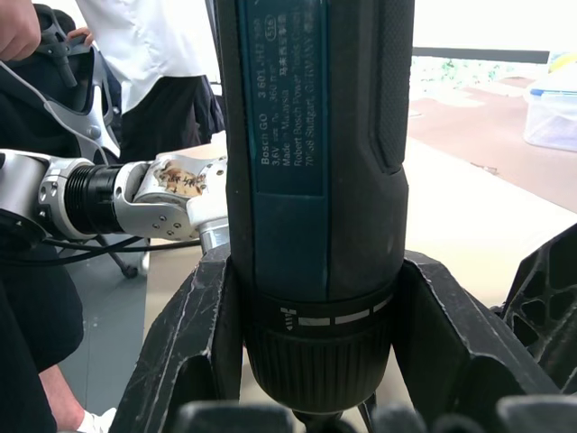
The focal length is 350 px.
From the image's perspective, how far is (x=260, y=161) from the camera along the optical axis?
0.063 metres

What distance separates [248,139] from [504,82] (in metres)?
0.900

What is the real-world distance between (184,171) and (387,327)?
215 mm

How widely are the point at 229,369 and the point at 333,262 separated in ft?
0.092

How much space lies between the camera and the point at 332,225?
63 millimetres

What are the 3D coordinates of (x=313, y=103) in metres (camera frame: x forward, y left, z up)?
(0.059, -0.004, 0.018)

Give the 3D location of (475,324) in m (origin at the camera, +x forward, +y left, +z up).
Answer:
(0.060, -0.032, -0.019)

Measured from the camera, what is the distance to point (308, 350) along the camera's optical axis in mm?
74

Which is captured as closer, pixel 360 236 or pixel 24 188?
pixel 360 236

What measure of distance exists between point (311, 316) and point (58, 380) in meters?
0.931

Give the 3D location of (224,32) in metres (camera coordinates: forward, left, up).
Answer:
(0.060, 0.011, 0.031)

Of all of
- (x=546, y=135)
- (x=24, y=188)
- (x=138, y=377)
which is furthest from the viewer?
(x=546, y=135)

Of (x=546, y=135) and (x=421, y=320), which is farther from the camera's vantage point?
(x=546, y=135)

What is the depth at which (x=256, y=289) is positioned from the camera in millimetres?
72

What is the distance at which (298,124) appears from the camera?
0.197 ft

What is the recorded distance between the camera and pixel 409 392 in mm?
78

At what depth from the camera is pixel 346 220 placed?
63mm

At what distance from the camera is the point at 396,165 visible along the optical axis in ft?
0.213

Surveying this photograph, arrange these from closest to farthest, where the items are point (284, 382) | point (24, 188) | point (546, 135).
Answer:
point (284, 382)
point (24, 188)
point (546, 135)

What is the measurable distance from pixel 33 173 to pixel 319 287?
28.9 centimetres

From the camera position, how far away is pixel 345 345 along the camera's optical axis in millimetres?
73

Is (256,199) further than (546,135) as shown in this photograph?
No

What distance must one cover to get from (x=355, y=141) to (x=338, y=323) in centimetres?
3.6
